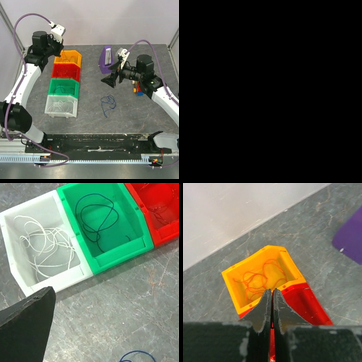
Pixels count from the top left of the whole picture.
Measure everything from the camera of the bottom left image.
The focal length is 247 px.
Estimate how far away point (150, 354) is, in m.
0.393
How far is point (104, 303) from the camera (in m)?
0.443
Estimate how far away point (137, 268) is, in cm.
46.8
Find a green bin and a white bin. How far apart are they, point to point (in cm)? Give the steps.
Green bin: at (122, 259), depth ≈ 44.2 cm
White bin: at (65, 276), depth ≈ 43.2 cm
Offset in the image plane ≈ 10.4 cm
Depth offset = 44.2 − 43.2 = 1.0 cm
Total distance = √(offset in the image plane² + depth offset²) = √(10.4² + 1.0²) = 10.4 cm
